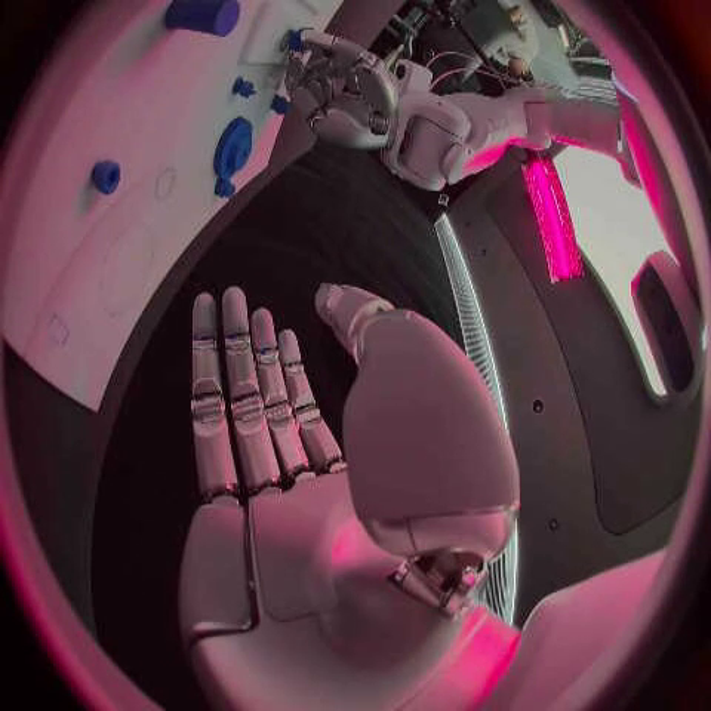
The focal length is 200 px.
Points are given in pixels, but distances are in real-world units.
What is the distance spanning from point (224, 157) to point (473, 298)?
2.008 meters

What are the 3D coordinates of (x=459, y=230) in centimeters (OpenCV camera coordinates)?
(135.0, -124.1, 205.4)

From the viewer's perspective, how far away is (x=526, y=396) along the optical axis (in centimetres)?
108.1

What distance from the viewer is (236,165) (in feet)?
0.554

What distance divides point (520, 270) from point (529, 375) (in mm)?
740

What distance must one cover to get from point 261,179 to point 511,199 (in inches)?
89.81

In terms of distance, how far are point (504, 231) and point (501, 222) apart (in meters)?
0.114

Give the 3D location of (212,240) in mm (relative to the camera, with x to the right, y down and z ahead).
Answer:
(-233, -157, 270)

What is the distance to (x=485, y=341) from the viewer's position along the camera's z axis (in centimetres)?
143.9

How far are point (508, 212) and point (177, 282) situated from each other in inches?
94.54

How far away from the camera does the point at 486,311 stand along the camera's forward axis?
1533 millimetres

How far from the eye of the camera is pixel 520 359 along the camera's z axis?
46.37 inches

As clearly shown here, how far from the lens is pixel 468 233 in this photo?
190.7 centimetres

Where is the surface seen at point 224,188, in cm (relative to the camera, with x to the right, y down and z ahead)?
(-15.6, -16.7, 18.5)

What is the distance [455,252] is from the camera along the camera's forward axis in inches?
80.73

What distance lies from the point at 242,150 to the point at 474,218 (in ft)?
8.363

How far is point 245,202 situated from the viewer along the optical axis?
0.327 m

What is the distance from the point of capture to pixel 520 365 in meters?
1.169
